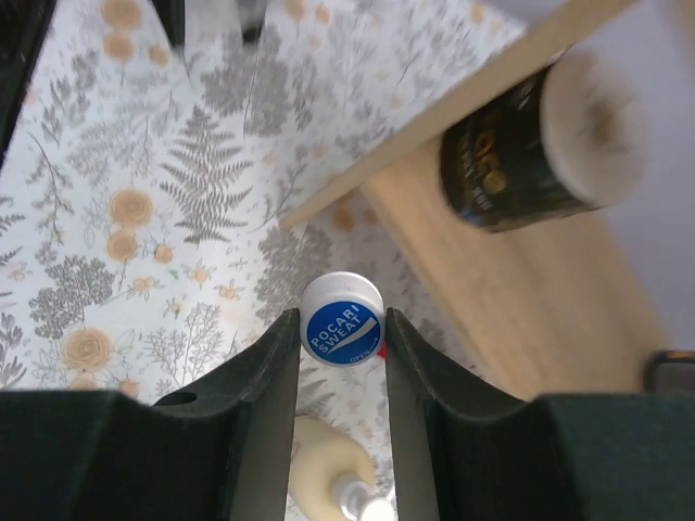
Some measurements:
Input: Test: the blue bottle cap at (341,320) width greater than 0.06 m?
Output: No.
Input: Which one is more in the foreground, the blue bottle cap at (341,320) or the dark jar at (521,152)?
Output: The blue bottle cap.
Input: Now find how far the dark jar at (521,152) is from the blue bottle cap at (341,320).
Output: Approximately 0.183 m.
